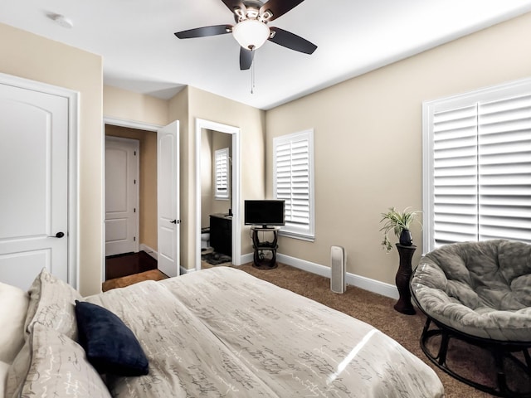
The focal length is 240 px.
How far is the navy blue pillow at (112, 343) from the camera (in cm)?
97.2
